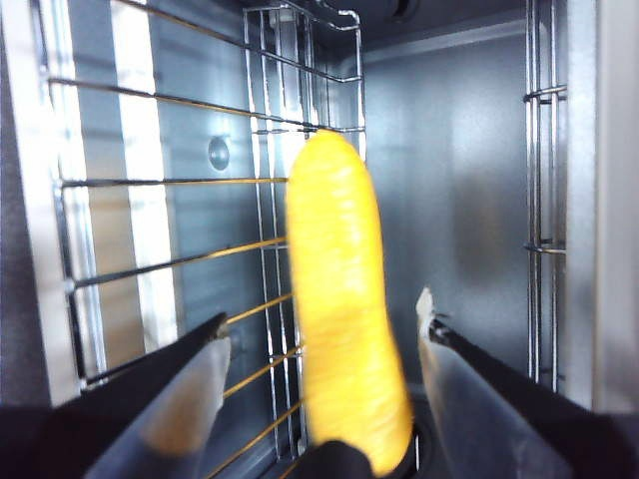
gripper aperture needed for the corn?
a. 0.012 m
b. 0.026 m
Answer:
b
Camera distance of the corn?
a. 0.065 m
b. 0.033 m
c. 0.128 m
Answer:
c
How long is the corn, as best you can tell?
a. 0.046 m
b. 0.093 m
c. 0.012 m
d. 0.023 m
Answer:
b
